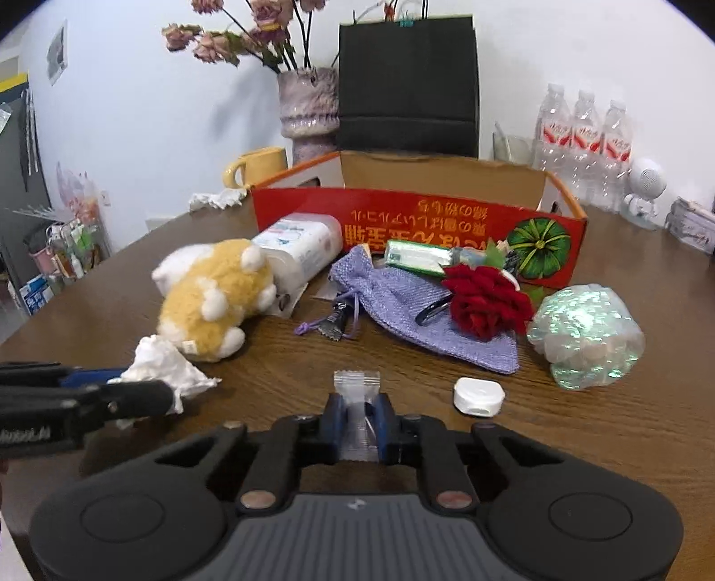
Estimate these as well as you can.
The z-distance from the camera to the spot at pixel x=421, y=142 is 54.3 centimetres.
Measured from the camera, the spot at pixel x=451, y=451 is 7.2 centimetres away.
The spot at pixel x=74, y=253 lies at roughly 117.9 centimetres from the camera.
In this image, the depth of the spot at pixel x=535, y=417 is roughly 15.8 centimetres.
